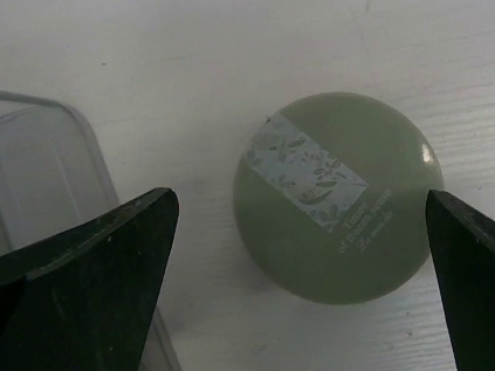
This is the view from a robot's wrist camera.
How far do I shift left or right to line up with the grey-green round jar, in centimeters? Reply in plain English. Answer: 1.3cm to the right to line up with the grey-green round jar.
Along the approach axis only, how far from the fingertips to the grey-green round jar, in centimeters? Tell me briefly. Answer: The grey-green round jar: 1.4cm.
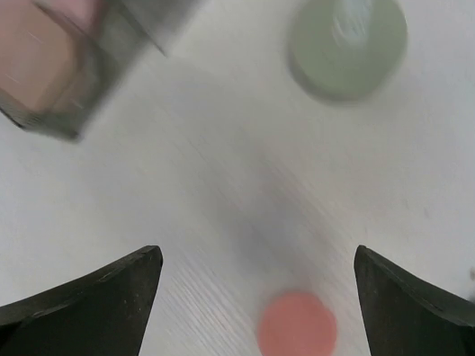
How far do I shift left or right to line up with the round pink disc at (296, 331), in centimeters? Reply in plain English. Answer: 2.2cm to the right to line up with the round pink disc at (296, 331).
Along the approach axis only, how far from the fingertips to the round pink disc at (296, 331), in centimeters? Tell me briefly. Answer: The round pink disc at (296, 331): 0.7cm.
